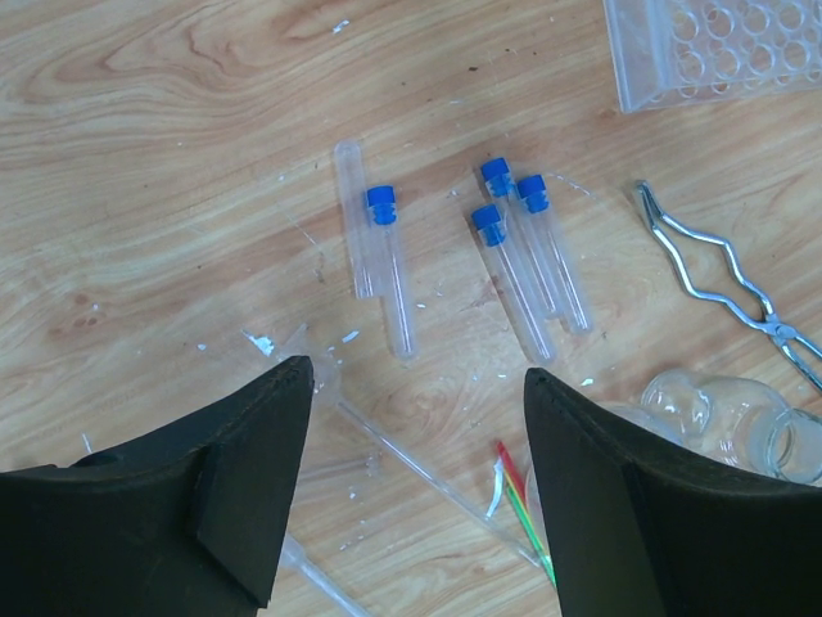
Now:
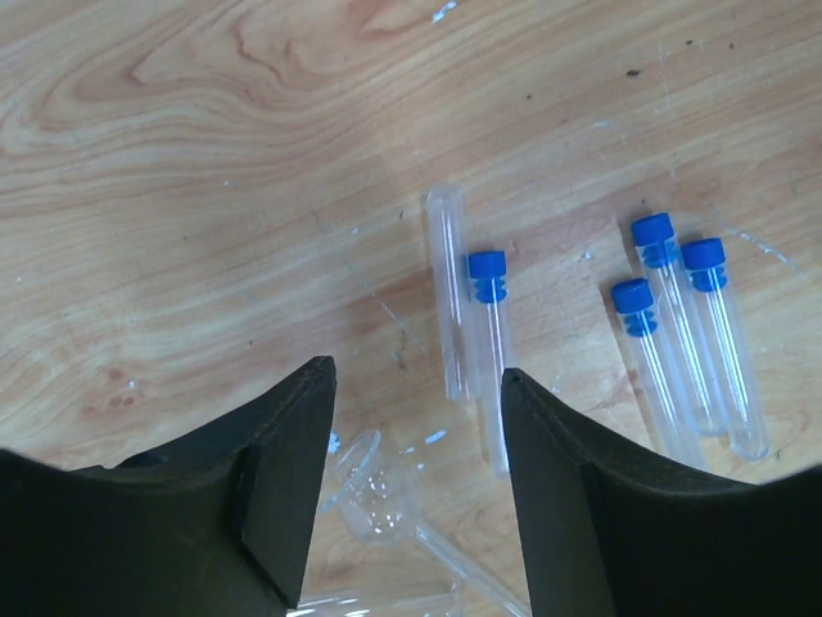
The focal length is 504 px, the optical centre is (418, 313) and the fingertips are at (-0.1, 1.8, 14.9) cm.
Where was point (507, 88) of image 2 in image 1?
[388, 77]
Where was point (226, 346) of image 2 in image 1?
[179, 271]
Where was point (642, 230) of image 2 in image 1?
[488, 169]
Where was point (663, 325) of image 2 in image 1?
[512, 242]
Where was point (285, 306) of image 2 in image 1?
[228, 237]
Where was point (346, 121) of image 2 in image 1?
[273, 99]
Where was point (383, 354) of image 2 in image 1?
[306, 271]
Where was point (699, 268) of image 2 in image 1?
[529, 194]
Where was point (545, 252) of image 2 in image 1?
[423, 191]
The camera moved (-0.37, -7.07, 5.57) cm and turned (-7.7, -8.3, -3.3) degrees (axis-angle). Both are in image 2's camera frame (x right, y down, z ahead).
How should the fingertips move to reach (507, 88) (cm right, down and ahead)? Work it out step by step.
Match in image 1: (388, 77)
Lens distortion: small
Corrected for the turn = (388, 77) rotated by (7.7, 8.3, 3.3) degrees = (479, -12)
Parallax in y = -12 - 88 = -100 px
Pixels from centre = -12 - 313 = -325 px
Depth = (focal length * move down - pixels from centre * move ahead) / parallax = (504 * (-7.07) - (-325) * 5.57) / (-100) = (-3563.28 - (-1810.25)) / (-100) = -1753.03 / (-100) = 17.5 cm
Right of the camera = (x - centre x) * depth / focal length = (507 - 418) * 17.5 / 504 = 3.1 cm
Down from the camera = (y - centre y) * depth / focal length = (88 - 313) * 17.5 / 504 = -7.8 cm
From the fingertips = (right, down, depth) - fingertips = (3.1, -7.8, 17.5) - (-0.1, 1.8, 14.9) = (3.2, -9.6, 2.6) cm
Between the fingers? no
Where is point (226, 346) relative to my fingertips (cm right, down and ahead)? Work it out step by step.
Match in image 1: (179, 271)
Lens distortion: small
Corrected for the turn = (179, 271) rotated by (7.7, 8.3, 3.3) degrees = (264, 195)
Parallax in y = 195 - 346 = -151 px
Pixels from centre = 195 - 313 = -118 px
Depth = (focal length * move down - pixels from centre * move ahead) / parallax = (504 * (-7.07) - (-118) * 5.57) / (-151) = (-3563.28 - (-657.26)) / (-151) = -2906.02 / (-151) = 19.2 cm
Right of the camera = (x - centre x) * depth / focal length = (226 - 418) * 19.2 / 504 = -7.3 cm
Down from the camera = (y - centre y) * depth / focal length = (346 - 313) * 19.2 / 504 = 1.3 cm
From the fingertips = (right, down, depth) - fingertips = (-7.3, 1.3, 19.2) - (-0.1, 1.8, 14.9) = (-7.2, -0.5, 4.3) cm
Between the fingers? no
